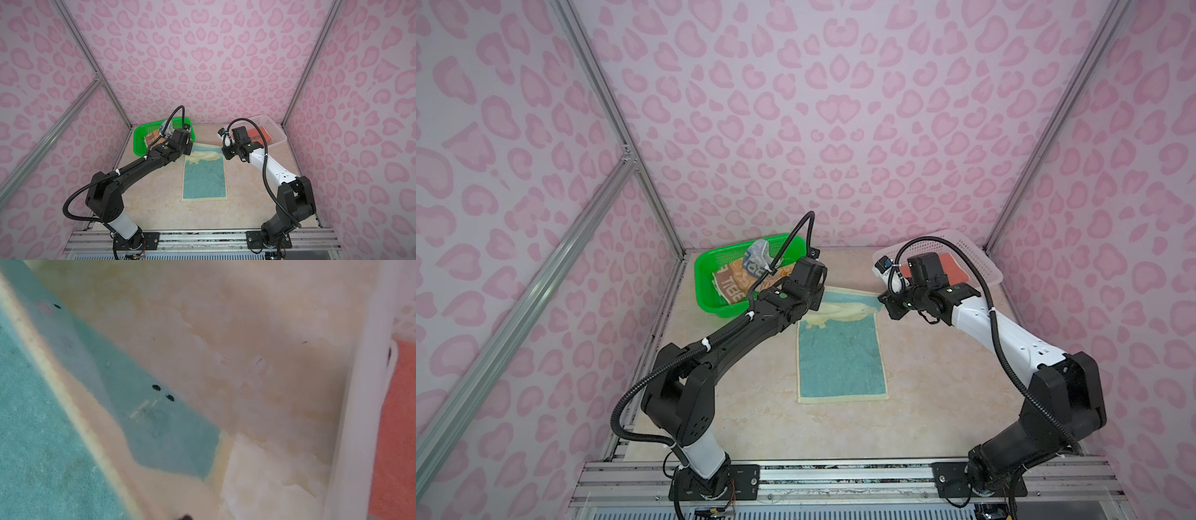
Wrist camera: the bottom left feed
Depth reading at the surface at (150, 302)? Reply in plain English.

About 11.5 in.

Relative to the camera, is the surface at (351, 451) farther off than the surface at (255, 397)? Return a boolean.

False

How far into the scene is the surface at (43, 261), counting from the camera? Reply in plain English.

Maybe 11.3 in.

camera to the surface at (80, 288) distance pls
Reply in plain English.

That's 11.3 in.

